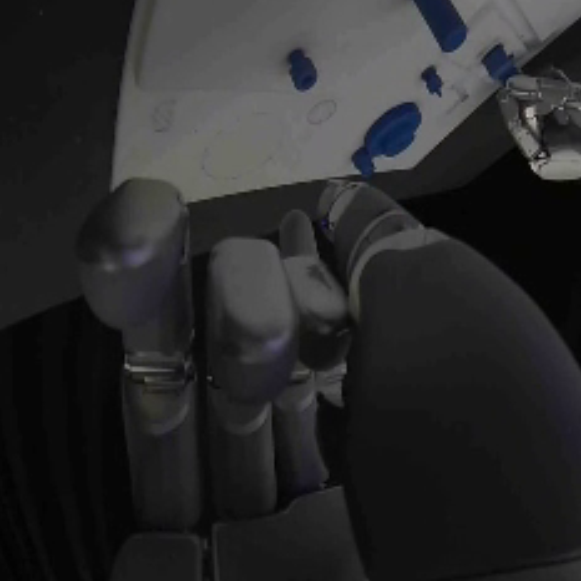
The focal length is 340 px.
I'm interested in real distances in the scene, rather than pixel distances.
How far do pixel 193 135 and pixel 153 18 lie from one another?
8.3 cm

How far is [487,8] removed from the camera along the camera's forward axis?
175 mm

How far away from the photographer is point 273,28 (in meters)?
0.131

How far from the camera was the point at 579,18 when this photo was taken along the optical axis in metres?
0.212

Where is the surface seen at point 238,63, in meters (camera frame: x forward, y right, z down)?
(0.140, -0.028, -0.082)

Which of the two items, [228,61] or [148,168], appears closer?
[228,61]

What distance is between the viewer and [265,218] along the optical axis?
34.9cm

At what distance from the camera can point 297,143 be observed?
0.244 meters

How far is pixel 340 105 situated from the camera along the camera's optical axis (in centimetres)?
22.3

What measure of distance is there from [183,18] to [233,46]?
2.7cm

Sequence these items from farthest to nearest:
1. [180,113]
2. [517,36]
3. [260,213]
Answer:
[260,213] > [517,36] > [180,113]

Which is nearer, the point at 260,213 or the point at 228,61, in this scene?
the point at 228,61

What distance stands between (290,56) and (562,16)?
0.279 m

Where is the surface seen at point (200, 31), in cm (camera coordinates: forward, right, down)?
(11.8, -4.0, -8.1)

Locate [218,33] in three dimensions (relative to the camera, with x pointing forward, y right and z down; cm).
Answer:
(12.2, -3.4, -8.3)

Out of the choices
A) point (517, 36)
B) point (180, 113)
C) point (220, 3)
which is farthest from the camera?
point (517, 36)

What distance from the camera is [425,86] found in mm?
246

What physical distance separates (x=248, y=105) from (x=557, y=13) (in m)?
0.284

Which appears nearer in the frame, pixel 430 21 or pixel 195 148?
pixel 430 21

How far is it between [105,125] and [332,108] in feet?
0.485

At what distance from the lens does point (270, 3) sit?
119mm

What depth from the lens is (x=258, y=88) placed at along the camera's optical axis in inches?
6.30
